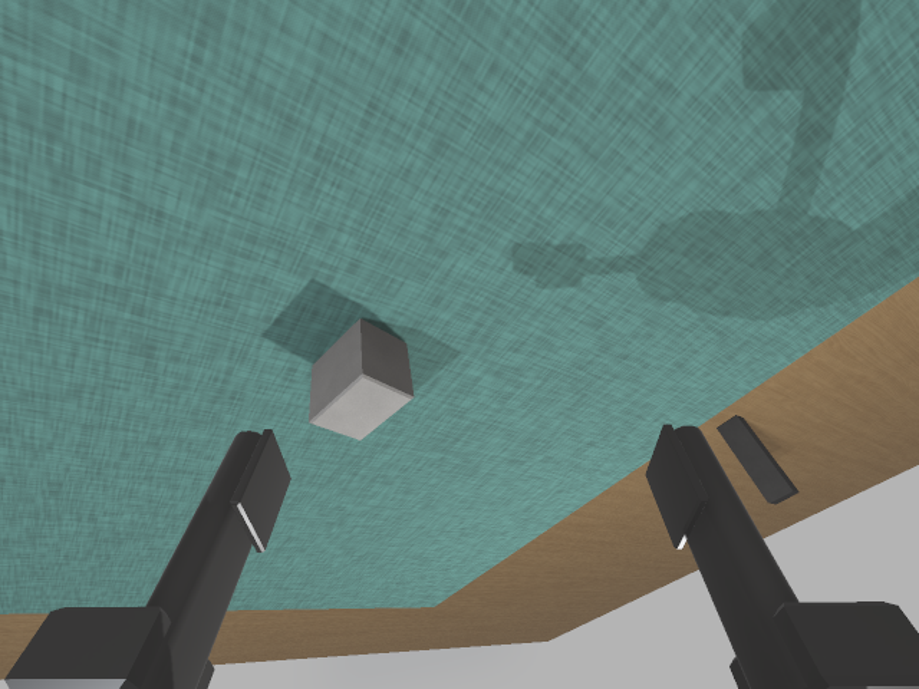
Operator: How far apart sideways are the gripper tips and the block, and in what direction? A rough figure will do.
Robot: Left by 5 cm
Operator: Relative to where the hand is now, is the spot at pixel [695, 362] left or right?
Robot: Right
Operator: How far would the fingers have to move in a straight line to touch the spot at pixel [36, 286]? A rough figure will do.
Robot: 23 cm
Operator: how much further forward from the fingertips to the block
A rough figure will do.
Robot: 10 cm
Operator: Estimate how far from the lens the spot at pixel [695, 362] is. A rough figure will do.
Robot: 35 cm
